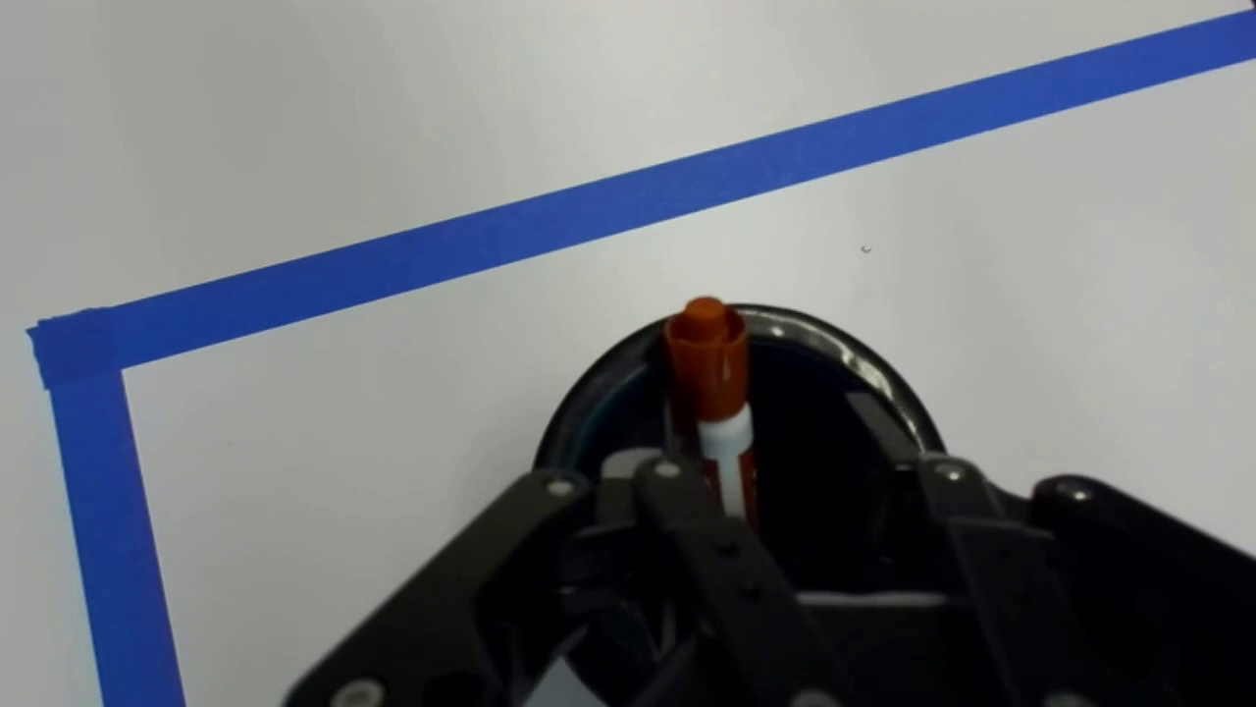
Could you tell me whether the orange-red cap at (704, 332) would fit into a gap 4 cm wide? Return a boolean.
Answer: True
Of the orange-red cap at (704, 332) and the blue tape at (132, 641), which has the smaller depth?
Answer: Closer: the orange-red cap
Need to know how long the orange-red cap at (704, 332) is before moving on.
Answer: It's 2.7 cm long.
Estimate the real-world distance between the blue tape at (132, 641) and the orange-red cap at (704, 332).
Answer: My estimate is 21.4 cm.
